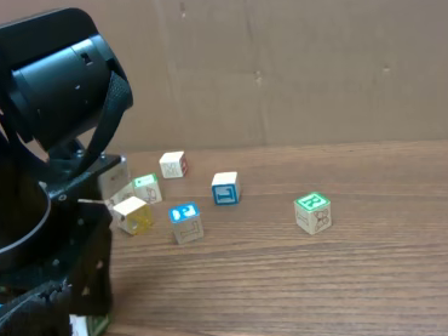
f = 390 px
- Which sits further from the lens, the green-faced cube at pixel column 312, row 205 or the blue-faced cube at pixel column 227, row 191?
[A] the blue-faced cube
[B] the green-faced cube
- [A]
